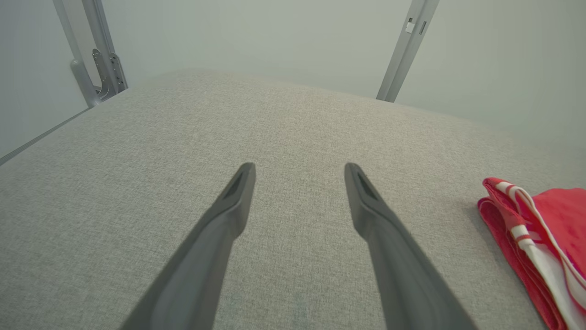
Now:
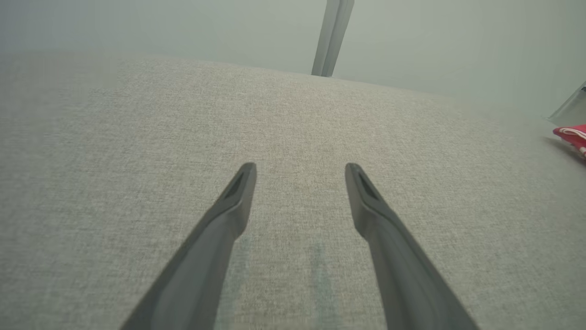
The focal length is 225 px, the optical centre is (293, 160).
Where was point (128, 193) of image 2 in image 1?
[282, 154]
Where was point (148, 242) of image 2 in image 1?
[298, 178]
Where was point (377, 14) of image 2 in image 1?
[441, 54]
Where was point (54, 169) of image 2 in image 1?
[240, 137]
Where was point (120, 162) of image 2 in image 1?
[274, 139]
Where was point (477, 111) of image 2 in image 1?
[529, 141]
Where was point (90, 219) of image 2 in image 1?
[266, 163]
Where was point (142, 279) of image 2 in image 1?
[298, 194]
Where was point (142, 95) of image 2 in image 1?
[274, 104]
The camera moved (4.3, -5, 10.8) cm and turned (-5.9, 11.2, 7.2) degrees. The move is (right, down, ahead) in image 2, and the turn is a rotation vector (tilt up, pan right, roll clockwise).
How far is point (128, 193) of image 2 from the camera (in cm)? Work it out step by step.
Same point in image 1: (282, 154)
Lens distortion: small
With the camera's turn undone = (282, 154) rotated by (5.9, -11.2, -7.2) degrees = (235, 134)
Parallax in x = 235 - 128 = 107 px
Pixels from centre = 235 - 293 = -58 px
Depth = (focal length * move right - pixels from centre * move ahead) / parallax = (225 * 4.3 - (-58) * 10.8) / 107 = (967.5 - (-626.4)) / 107 = 1593.9 / 107 = 14.9 cm
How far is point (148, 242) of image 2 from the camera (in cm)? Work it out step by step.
Same point in image 1: (298, 178)
Lens distortion: small
With the camera's turn undone = (298, 178) rotated by (5.9, -11.2, -7.2) degrees = (255, 157)
Parallax in x = 255 - 148 = 107 px
Pixels from centre = 255 - 293 = -38 px
Depth = (focal length * move right - pixels from centre * move ahead) / parallax = (225 * 4.3 - (-38) * 10.8) / 107 = (967.5 - (-410.4)) / 107 = 1377.9 / 107 = 12.9 cm
